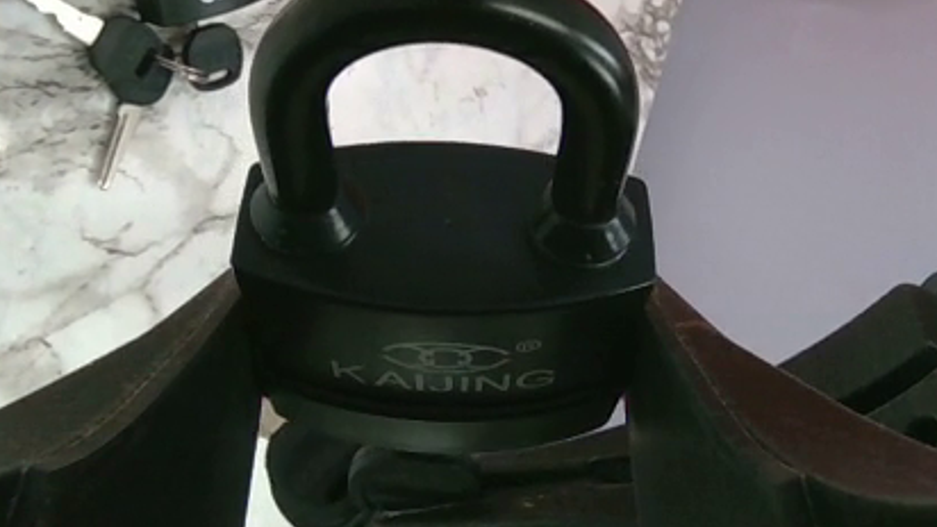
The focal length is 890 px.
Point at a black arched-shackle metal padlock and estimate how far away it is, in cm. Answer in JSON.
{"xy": [446, 291], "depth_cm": 11.5}
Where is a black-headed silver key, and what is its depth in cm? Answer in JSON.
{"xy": [128, 53], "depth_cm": 29.0}
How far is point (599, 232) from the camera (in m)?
0.12
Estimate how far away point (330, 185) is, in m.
0.11
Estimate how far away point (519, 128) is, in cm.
54.1
